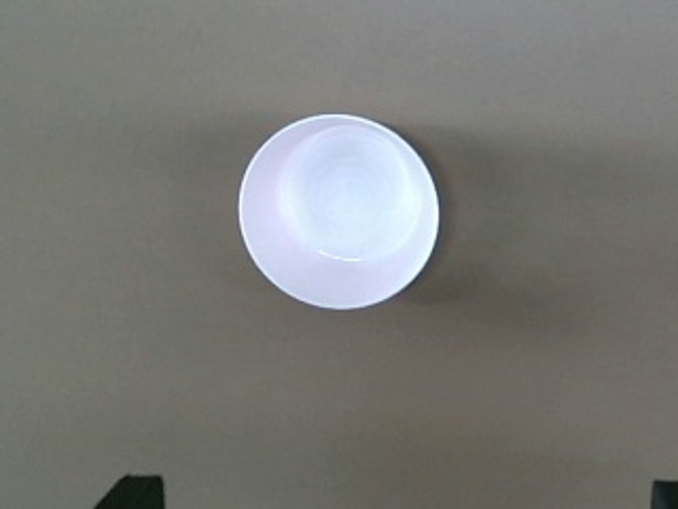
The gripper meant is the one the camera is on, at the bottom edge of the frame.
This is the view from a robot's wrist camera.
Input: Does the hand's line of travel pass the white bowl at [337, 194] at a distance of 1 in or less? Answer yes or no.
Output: no
